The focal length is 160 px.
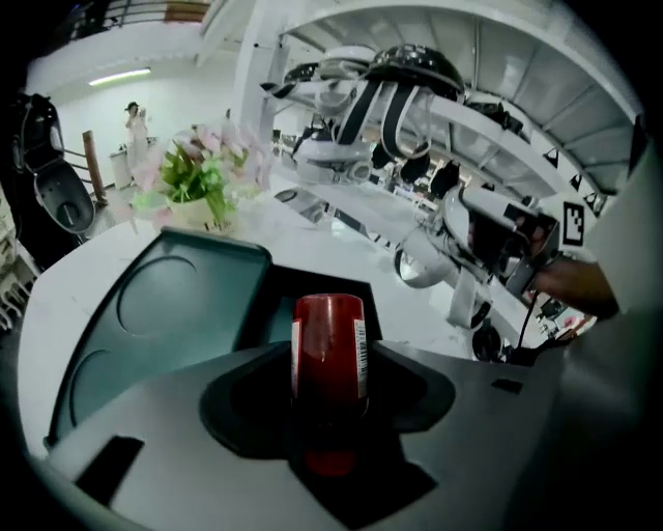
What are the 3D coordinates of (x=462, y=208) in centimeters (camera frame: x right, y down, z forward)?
(43.6, -18.5, 40.5)

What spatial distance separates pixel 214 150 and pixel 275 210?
0.220 meters

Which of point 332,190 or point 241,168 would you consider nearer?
point 241,168

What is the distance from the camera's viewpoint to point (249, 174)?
0.587ft

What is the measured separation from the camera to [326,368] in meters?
0.077

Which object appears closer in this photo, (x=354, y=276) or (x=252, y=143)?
(x=252, y=143)

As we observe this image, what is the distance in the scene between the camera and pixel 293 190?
102.8cm

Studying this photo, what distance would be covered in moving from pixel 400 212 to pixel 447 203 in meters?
0.224

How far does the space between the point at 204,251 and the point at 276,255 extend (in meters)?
0.132

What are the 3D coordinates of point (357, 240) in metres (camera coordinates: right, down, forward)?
(0.222, -0.197, 1.206)

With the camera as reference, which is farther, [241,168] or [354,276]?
[354,276]

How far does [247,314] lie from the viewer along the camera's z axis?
0.104 metres

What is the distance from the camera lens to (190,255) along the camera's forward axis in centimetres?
11.6

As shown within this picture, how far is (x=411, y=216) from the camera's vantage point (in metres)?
0.672

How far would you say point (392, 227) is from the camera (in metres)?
0.520

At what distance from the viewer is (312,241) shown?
0.307 meters

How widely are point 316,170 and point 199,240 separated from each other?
642mm
